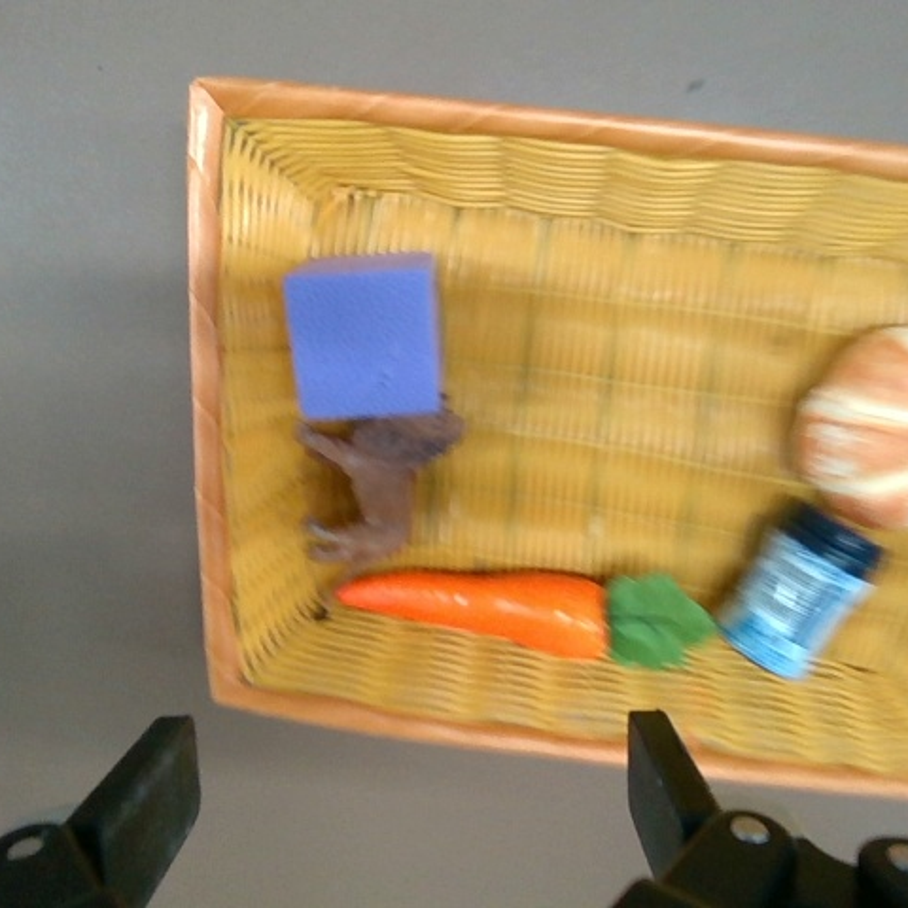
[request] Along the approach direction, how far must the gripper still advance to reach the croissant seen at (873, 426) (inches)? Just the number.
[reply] 6.4
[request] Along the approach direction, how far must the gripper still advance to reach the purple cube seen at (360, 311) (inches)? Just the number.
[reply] 5.8
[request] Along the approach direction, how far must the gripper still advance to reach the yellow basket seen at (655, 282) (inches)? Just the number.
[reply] 7.9
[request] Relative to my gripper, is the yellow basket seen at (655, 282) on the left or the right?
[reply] right
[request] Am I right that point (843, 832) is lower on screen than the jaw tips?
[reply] yes
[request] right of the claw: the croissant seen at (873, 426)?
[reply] yes
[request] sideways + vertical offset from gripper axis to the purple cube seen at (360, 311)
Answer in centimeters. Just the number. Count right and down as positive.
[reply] (-3.0, -10.3)
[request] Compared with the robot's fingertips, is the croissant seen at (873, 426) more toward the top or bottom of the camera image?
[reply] top
